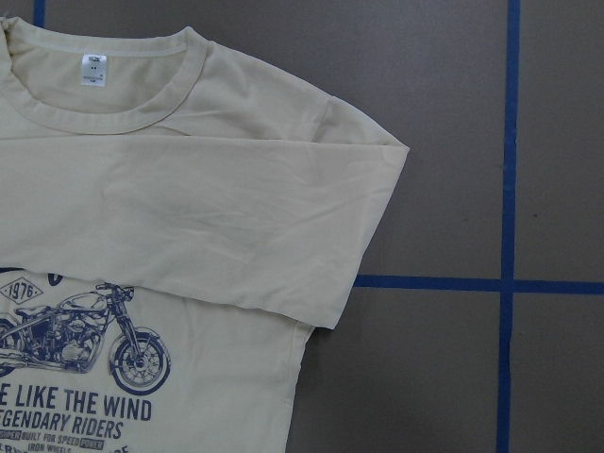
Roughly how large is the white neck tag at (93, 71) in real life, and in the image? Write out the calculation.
Real size ≈ 2.6 cm
Edges: (93, 55), (93, 85)
Size in the image = 85 - 55 = 30 px
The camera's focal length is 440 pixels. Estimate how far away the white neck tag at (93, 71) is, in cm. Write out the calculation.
Distance = focal length × real size / size in the image = 440 × 2.6 / 30 = 38.1 cm
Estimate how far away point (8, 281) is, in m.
0.362
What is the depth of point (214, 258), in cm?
35.3
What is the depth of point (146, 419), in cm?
35.3
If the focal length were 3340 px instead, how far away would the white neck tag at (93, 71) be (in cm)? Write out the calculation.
Distance = focal length × real size / size in the image = 3340 × 2.6 / 30 = 289.5 cm
